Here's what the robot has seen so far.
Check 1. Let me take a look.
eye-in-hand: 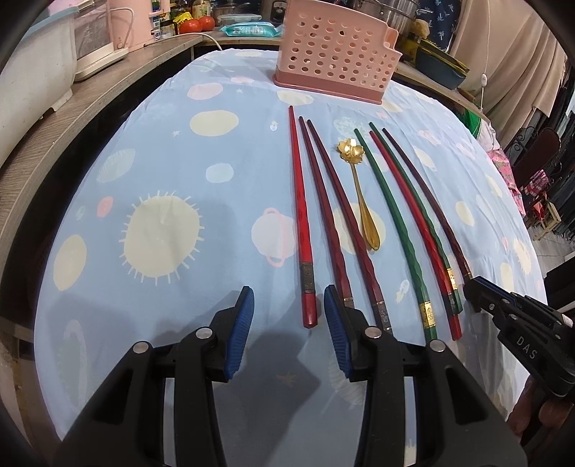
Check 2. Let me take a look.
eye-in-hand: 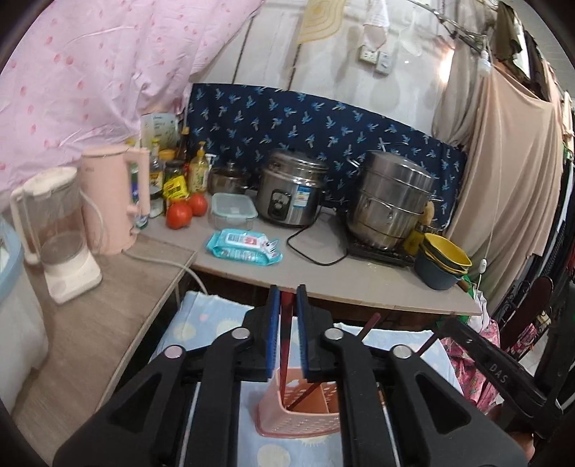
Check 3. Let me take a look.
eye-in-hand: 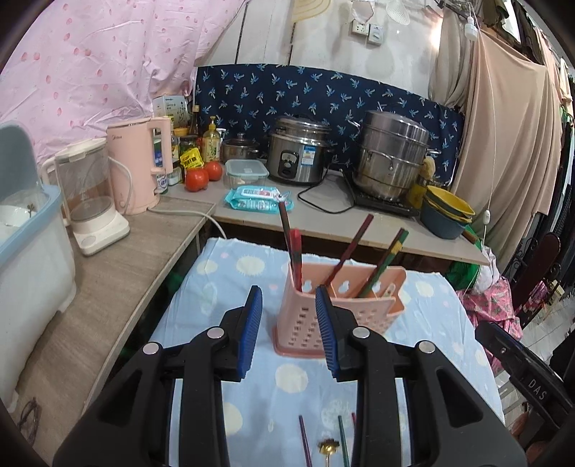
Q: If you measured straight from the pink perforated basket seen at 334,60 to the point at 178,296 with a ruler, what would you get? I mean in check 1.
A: 0.332m
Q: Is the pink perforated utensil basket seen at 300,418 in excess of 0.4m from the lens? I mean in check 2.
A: no
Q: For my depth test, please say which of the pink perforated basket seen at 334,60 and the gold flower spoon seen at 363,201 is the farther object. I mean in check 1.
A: the pink perforated basket
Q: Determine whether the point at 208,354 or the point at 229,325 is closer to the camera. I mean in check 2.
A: the point at 208,354
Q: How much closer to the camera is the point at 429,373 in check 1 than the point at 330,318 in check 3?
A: 0.035m
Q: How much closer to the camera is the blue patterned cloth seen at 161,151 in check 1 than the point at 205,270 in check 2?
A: 0.349m
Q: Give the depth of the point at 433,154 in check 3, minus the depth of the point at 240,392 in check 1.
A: 0.817m
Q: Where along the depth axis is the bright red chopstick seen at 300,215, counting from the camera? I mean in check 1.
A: 0.156m
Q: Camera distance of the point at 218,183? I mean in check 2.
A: 0.866m
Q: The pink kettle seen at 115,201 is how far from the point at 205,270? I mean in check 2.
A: 0.280m
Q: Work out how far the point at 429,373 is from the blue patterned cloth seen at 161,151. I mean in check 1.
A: 0.241m
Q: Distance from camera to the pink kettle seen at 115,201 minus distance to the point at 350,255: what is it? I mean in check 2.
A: -0.383m
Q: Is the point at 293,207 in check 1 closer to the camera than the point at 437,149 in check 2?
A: yes
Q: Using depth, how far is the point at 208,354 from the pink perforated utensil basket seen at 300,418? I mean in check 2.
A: 0.203m
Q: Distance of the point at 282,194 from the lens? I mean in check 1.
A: 0.166m
